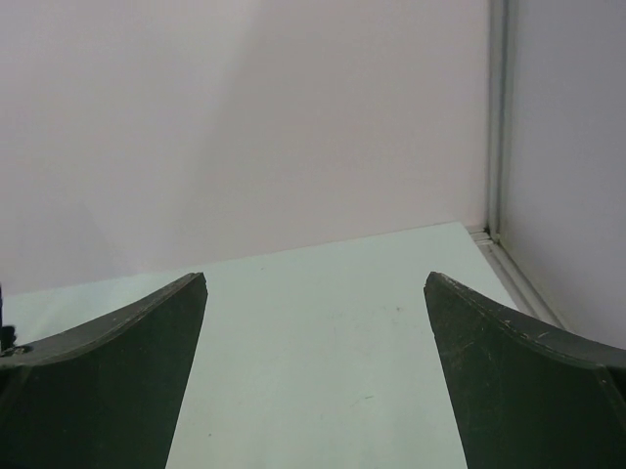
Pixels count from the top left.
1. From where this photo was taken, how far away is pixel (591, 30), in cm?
42.3 centimetres
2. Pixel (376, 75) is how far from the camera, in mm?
648 millimetres
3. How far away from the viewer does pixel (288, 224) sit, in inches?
31.5 inches
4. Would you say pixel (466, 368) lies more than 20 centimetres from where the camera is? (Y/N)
N
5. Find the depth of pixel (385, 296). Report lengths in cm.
64.3 centimetres
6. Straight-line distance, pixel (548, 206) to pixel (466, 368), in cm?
56.6 centimetres
